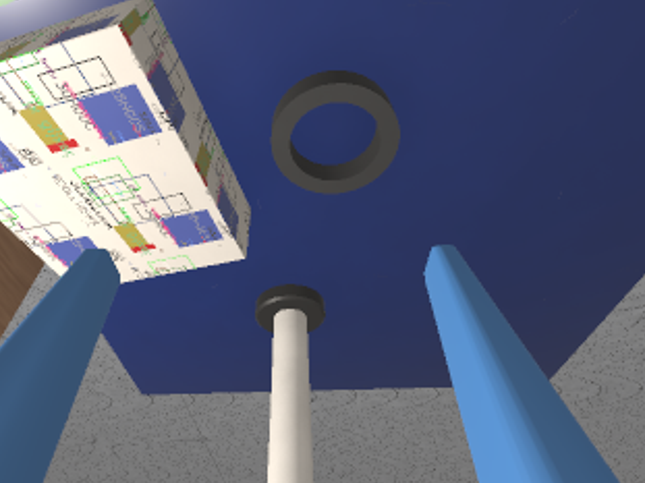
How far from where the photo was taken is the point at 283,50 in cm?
28.6

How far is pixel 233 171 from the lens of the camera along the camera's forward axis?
364mm

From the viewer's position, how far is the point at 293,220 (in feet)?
1.366

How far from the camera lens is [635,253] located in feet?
1.619

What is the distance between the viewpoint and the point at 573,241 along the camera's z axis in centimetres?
47.0

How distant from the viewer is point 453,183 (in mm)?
394

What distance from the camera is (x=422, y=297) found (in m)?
0.533

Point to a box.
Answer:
[83,144]

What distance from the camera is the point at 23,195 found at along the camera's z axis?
0.286 meters
